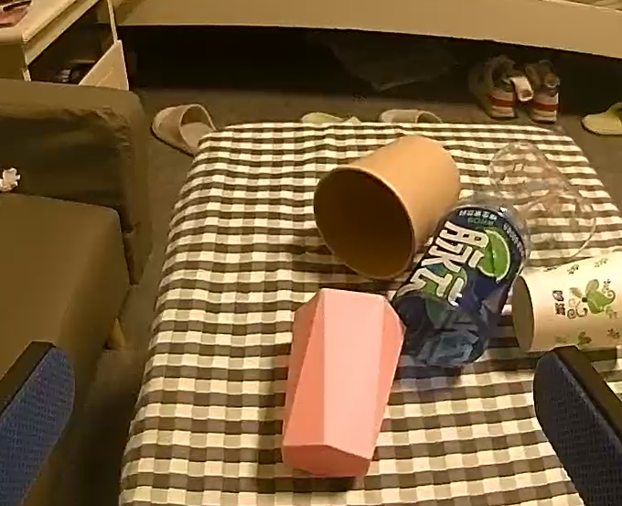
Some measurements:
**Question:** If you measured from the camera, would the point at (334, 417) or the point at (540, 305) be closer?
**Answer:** point at (334, 417)

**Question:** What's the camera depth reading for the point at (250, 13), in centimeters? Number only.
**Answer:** 135.2

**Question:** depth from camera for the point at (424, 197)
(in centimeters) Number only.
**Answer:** 38.0

